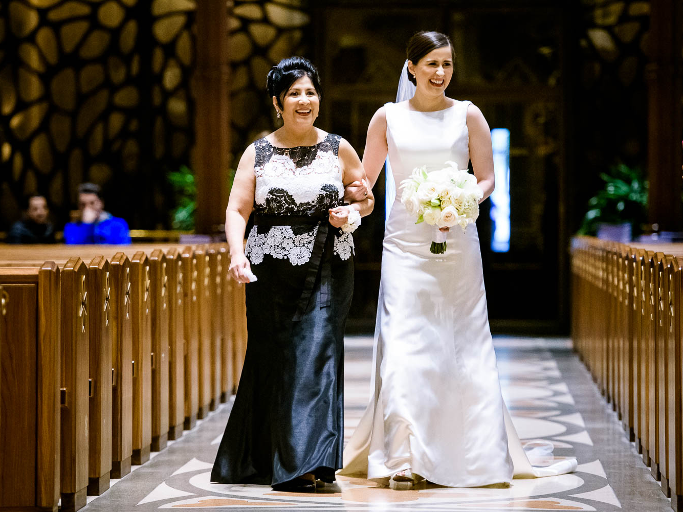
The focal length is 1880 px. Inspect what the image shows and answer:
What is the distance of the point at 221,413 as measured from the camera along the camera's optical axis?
11822 millimetres

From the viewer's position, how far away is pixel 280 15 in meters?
21.5

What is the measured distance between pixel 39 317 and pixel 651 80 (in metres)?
12.0

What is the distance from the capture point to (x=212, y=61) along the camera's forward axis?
1665 cm

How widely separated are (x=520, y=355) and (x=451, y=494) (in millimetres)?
10310

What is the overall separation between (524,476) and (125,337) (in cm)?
187

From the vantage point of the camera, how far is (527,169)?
69.7 ft

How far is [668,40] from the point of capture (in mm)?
17658

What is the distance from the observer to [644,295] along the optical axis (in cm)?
917

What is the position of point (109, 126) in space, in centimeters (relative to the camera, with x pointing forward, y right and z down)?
(2138, -263, -147)

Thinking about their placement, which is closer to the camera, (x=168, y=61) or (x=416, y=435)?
(x=416, y=435)

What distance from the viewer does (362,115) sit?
842 inches

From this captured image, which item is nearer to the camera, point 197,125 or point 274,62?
point 197,125

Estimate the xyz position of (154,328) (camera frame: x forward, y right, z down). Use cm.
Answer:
(963, -96, 37)

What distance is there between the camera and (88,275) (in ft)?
24.4

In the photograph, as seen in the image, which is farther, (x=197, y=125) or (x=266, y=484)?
(x=197, y=125)

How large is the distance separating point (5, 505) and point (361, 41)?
15.2 meters

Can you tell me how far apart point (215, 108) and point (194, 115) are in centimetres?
472

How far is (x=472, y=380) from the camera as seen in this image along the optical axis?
25.3 ft

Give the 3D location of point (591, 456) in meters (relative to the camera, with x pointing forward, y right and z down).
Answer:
(9.09, 1.20, 0.97)

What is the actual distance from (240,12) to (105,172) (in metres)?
2.38

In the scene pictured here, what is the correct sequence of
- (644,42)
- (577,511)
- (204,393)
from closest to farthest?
1. (577,511)
2. (204,393)
3. (644,42)

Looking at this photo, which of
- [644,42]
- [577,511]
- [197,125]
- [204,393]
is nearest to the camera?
[577,511]
